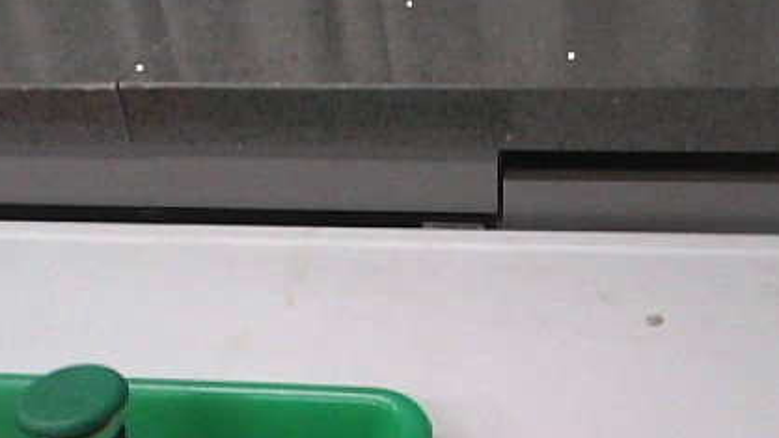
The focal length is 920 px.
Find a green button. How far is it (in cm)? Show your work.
Location: (71, 403)
Opposite edges: (21, 402), (125, 402)
Size in the image = 125 - 21 = 104 px
Actual size ≈ 3.6 cm
Depth = focal length · actual size / size in the image = 920 · 3.6 / 104 = 31.8 cm
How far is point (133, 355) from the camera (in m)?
0.481
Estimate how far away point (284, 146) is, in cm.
55.7
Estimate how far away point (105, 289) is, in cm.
53.8
